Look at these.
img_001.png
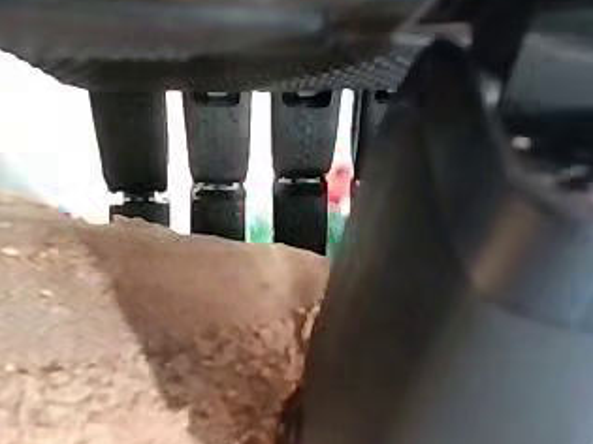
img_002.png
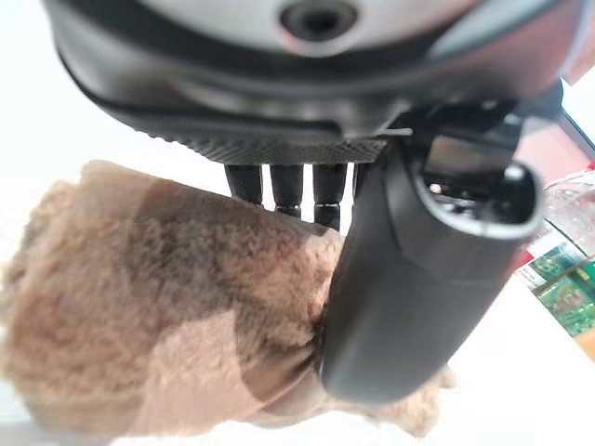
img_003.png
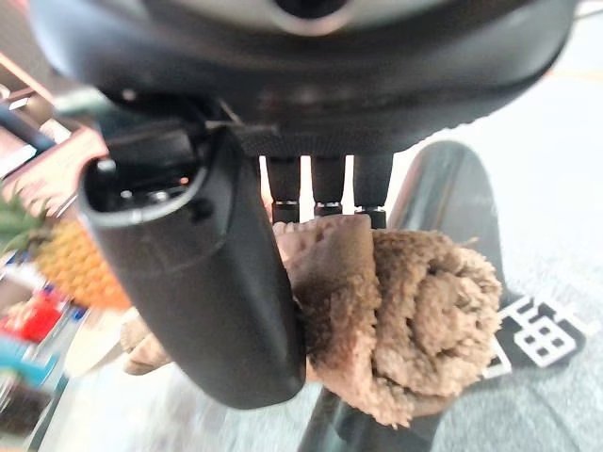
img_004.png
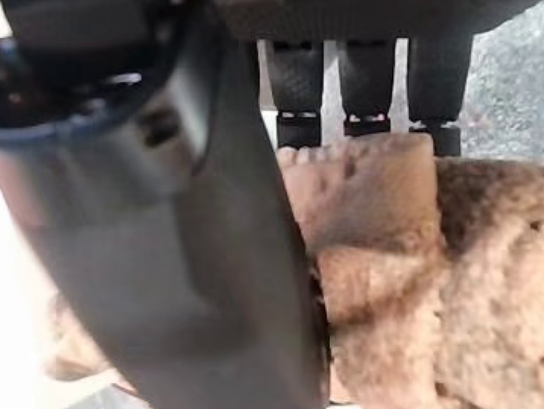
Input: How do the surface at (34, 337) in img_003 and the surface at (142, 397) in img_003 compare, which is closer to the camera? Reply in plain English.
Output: The surface at (142, 397) in img_003, it seems.
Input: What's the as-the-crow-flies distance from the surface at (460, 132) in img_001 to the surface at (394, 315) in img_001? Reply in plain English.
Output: Straight line: 1 inch.
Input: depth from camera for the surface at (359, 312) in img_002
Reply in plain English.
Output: I'd estimate 3 inches.
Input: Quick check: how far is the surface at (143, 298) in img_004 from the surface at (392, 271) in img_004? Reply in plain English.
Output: ~2 inches
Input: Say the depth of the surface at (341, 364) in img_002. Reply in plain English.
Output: The surface at (341, 364) in img_002 sits about 4 inches away.
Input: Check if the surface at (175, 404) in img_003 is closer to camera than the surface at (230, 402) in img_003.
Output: No.
